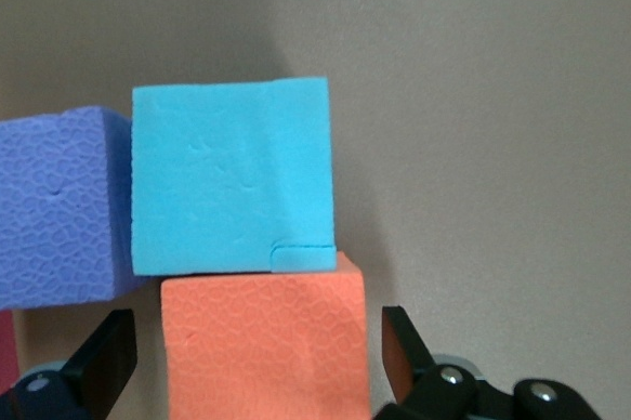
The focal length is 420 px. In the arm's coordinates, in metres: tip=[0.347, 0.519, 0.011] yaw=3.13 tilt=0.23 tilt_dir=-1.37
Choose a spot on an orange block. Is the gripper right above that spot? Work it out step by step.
Orange block: at (268, 345)
Going straight down, the gripper lands at: (259, 315)
Gap right in the image ~ 0.007 m
Gap up in the image ~ 0.003 m
Image right, in the arm's axes = (cos(yaw), sin(yaw)) = (cos(3.13), sin(3.13)) = (-1.000, 0.012)
Image up, in the arm's axes = (-sin(yaw), cos(yaw)) = (-0.012, -1.000)
Move = gap right * image right + gap up * image up = 0.007 * (-1.000, 0.012) + 0.003 * (-0.012, -1.000) = (-0.007, -0.003) m
New position = tip + move = (0.347, 0.519) + (-0.007, -0.003) = (0.340, 0.516) m
Length of the move = sqrt((-0.007)**2 + (-0.003)**2) = 0.008 m
Lined up (within 0.02 m)? 0.008 < 0.02, so yes
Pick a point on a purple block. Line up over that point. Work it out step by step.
Purple block: at (36, 188)
Going straight down, the gripper lands at: (259, 315)
Gap right in the image ~ -0.064 m
Gap up in the image ~ 0.048 m
Image right, in the arm's axes = (cos(yaw), sin(yaw)) = (cos(3.13), sin(3.13)) = (-1.000, 0.012)
Image up, in the arm's axes = (-sin(yaw), cos(yaw)) = (-0.012, -1.000)
Move = gap right * image right + gap up * image up = -0.064 * (-1.000, 0.012) + 0.048 * (-0.012, -1.000) = (0.063, -0.049) m
New position = tip + move = (0.347, 0.519) + (0.063, -0.049) = (0.410, 0.470) m
Length of the move = sqrt(0.063**2 + (-0.049)**2) = 0.080 m
Lined up before moving (within 0.02 m)? 0.080 >= 0.02, so no
